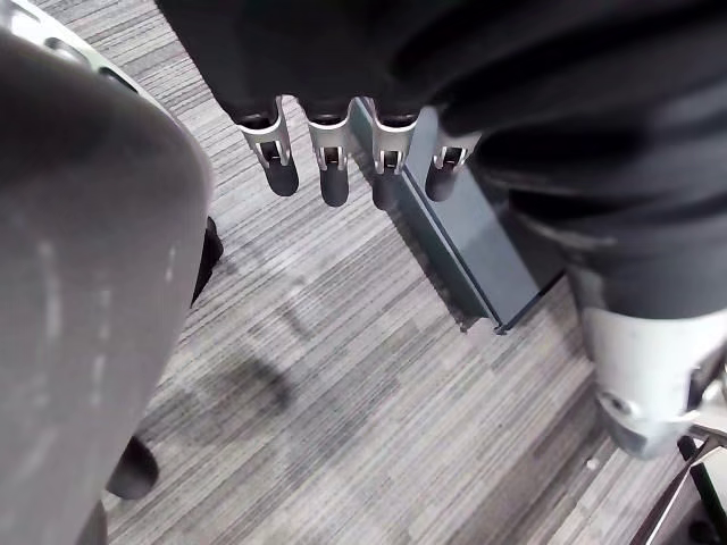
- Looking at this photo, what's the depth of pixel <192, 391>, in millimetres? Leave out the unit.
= 547
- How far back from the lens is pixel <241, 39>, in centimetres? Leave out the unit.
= 6.9
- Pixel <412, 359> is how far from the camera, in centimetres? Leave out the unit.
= 68.8
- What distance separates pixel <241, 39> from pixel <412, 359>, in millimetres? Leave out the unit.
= 658
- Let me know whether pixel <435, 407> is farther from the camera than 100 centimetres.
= no
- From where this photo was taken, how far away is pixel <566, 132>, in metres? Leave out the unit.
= 0.062
